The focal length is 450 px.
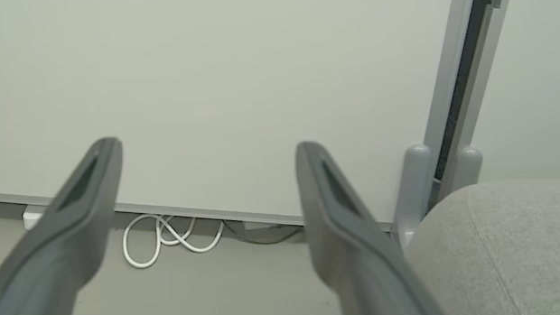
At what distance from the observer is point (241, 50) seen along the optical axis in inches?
27.21

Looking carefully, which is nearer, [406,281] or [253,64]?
[406,281]

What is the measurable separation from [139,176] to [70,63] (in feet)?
0.793

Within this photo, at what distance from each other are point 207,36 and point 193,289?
0.434 m

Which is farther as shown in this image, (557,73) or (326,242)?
(557,73)

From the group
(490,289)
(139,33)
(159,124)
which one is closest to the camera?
(490,289)

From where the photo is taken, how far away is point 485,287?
0.376 metres

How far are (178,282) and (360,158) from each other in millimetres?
386

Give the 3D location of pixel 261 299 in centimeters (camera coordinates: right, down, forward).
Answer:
(-3.4, 24.0, 76.7)

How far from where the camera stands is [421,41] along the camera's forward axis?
0.681m

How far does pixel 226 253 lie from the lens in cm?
85.8

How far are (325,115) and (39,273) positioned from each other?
69.1cm

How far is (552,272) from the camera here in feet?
1.178

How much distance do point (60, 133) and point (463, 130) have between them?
695mm

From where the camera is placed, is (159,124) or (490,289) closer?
(490,289)

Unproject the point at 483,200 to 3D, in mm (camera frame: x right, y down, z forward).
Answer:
(194, 41, 462)

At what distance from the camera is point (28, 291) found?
64mm

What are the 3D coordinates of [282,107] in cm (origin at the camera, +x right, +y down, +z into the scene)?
(0.2, -8.2, 73.7)

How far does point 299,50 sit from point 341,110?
123mm

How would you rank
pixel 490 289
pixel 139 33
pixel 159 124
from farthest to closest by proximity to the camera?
pixel 159 124 > pixel 139 33 > pixel 490 289

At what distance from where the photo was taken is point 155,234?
0.888m

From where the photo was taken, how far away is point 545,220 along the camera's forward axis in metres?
0.412

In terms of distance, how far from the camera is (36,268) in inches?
2.66
